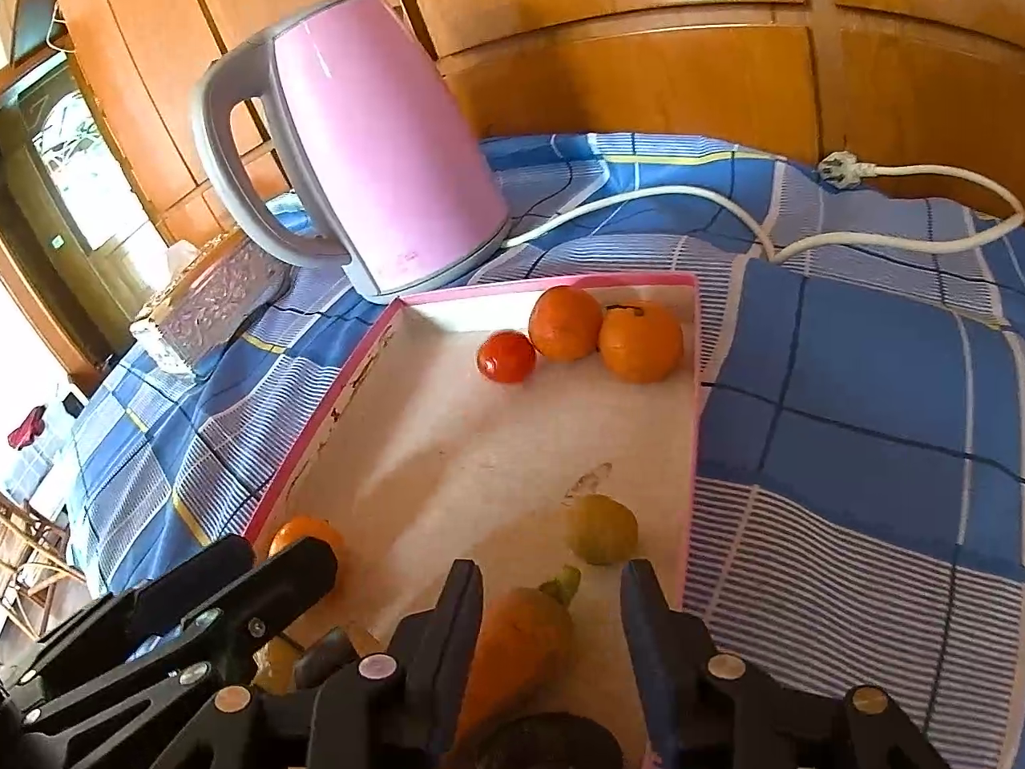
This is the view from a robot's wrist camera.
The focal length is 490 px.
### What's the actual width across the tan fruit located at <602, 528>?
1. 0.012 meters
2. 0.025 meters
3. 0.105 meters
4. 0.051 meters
2

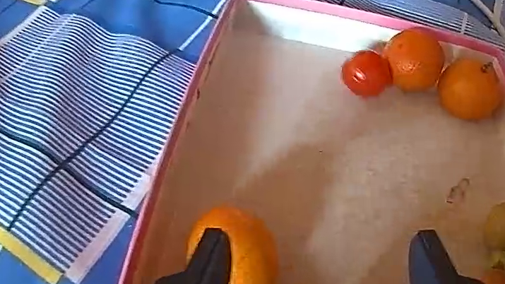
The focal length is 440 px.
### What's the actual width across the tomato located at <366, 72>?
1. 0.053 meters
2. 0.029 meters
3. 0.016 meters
2

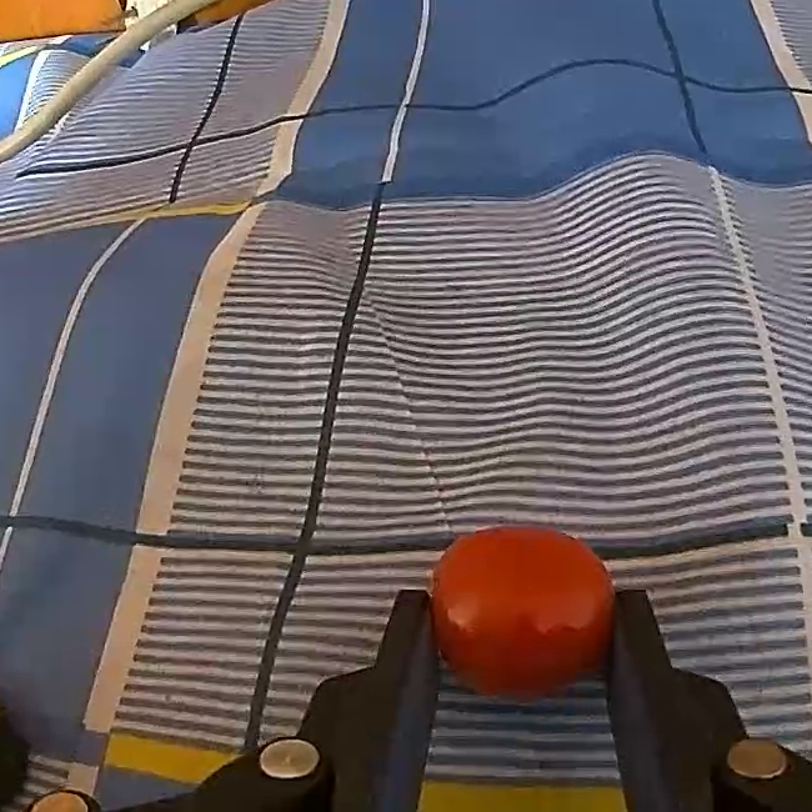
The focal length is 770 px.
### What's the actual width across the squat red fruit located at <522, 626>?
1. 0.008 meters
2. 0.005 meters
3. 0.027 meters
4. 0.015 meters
3

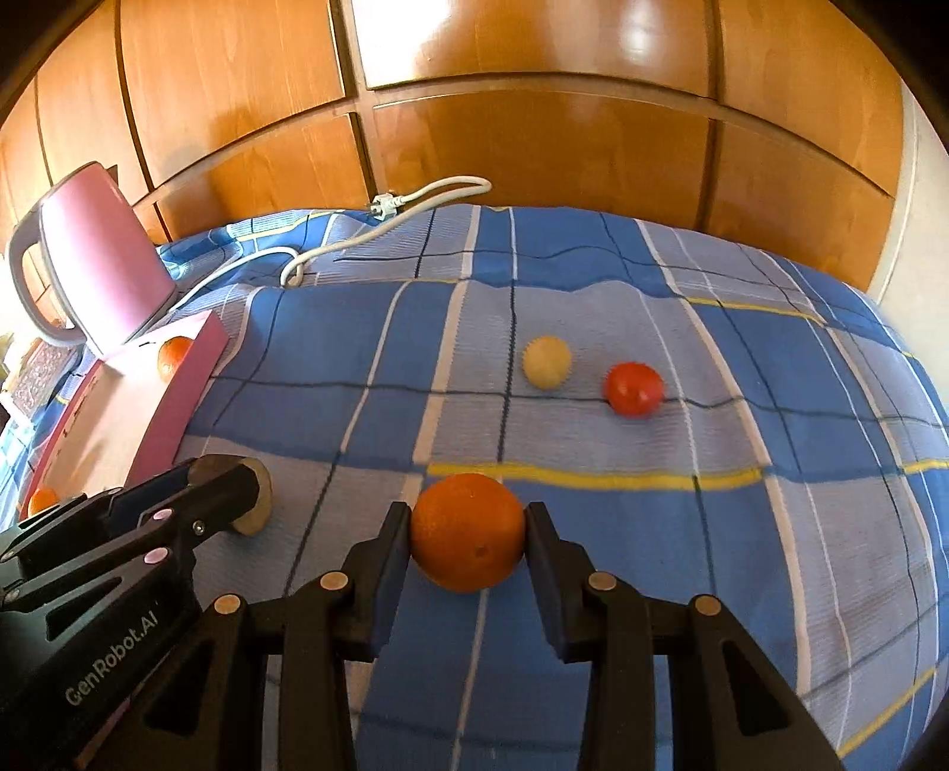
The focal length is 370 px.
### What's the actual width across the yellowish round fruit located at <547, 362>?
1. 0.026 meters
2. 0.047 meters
1

